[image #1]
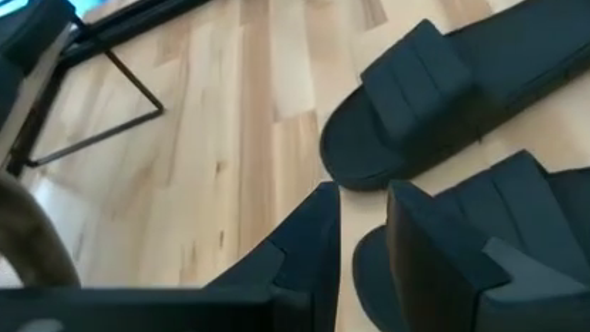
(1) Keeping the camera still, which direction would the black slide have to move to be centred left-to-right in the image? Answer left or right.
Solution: left
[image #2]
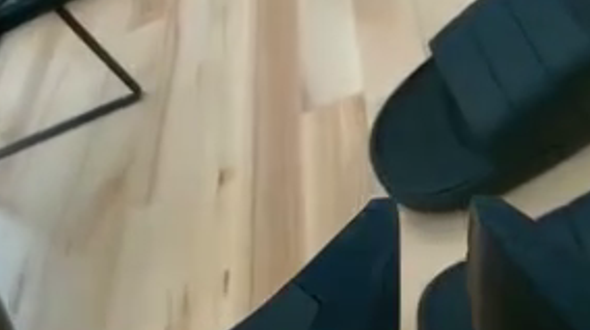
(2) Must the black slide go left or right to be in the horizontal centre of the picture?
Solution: left
